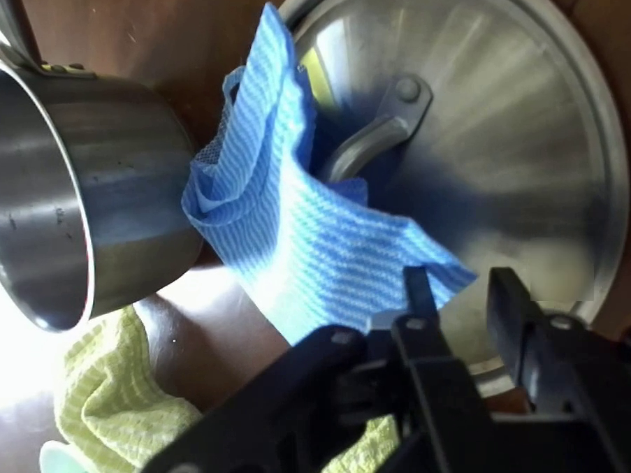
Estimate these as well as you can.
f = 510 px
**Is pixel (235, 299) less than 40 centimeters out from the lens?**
Yes.

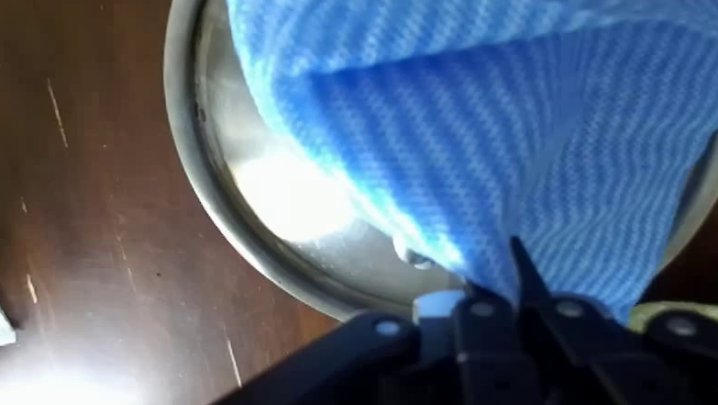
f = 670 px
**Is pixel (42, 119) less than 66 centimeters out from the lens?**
Yes.

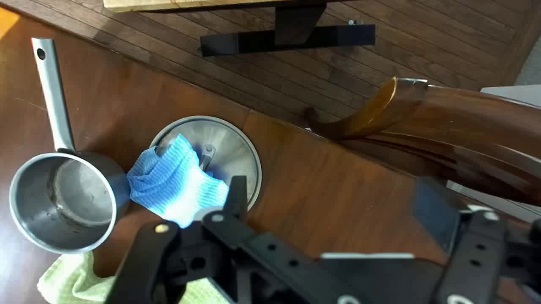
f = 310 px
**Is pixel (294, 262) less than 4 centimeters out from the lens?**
No.

